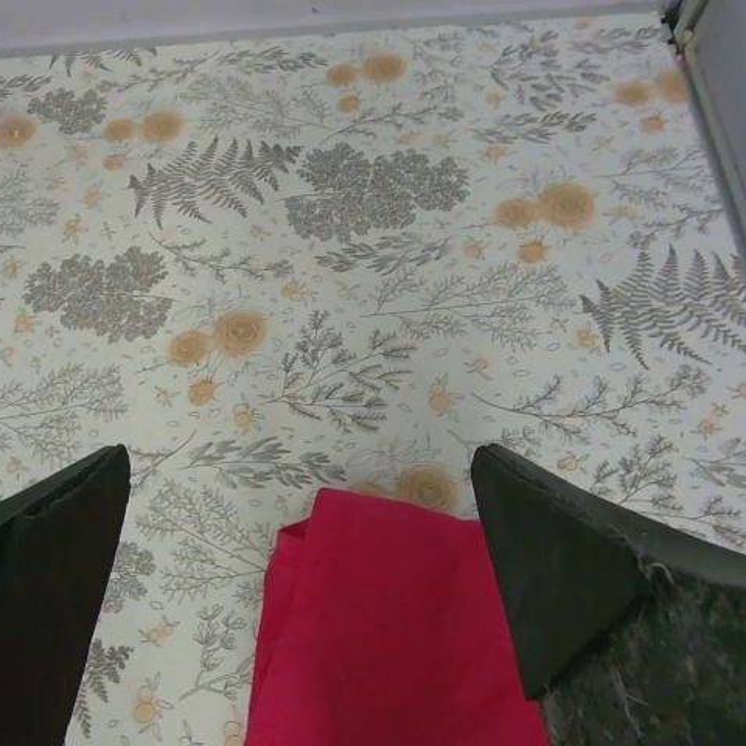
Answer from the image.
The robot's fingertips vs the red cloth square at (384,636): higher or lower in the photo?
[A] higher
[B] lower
A

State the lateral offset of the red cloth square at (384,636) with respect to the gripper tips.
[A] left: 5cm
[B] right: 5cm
B

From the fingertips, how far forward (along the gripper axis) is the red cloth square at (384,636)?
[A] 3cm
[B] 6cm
A

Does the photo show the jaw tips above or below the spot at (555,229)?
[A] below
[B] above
A

